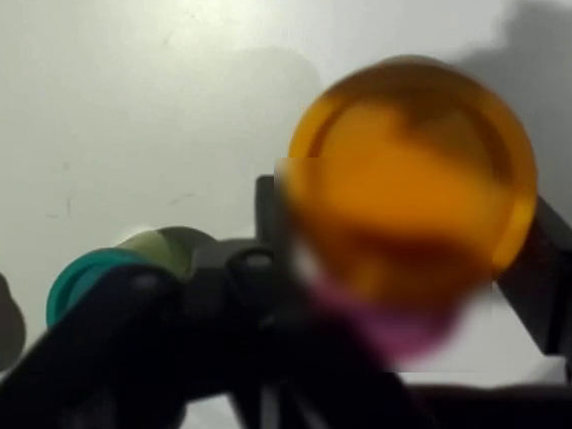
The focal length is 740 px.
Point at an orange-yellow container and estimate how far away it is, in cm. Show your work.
Location: (410, 176)
Endpoints: (343, 80), (481, 286)
Apparent size = sqrt((481 - 343)**2 + (286 - 80)**2) = 248 px
True size ~ 5.2 cm
Depth = focal length * true size / apparent size = 740 * 5.2 / 248 = 15.5 cm
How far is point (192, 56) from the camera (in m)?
0.306
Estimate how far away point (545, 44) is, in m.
0.282
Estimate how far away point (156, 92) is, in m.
0.311
